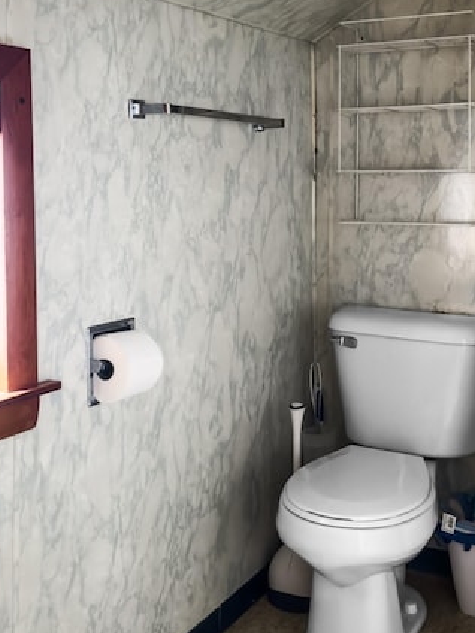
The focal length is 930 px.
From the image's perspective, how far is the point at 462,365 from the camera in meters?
2.75

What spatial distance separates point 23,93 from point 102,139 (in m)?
0.29

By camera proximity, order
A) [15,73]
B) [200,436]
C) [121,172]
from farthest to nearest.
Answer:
[200,436]
[121,172]
[15,73]

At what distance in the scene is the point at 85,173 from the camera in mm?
2119

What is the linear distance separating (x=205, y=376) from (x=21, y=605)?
816mm

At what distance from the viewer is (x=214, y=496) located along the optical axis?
8.89 feet

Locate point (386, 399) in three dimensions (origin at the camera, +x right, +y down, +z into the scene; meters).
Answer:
(0.46, 0.25, 2.87)

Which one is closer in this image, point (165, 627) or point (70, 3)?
point (70, 3)

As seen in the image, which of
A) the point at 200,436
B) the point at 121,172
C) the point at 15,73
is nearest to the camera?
the point at 15,73

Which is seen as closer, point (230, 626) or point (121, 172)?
point (121, 172)

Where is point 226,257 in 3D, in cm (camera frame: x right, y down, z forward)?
(-3, -17, 269)

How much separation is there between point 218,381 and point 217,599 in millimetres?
631

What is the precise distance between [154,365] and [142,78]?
71cm

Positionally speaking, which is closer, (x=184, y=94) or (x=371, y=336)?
(x=184, y=94)

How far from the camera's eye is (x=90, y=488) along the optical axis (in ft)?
7.28

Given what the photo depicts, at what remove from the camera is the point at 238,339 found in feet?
9.12

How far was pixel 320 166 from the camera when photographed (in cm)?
319

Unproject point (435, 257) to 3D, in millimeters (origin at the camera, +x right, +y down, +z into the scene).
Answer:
(651, -194, 3010)

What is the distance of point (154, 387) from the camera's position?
242cm

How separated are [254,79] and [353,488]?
123 cm

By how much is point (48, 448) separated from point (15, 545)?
0.21 metres

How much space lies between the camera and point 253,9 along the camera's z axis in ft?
8.62

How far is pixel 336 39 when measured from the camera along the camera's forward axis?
10.1 ft
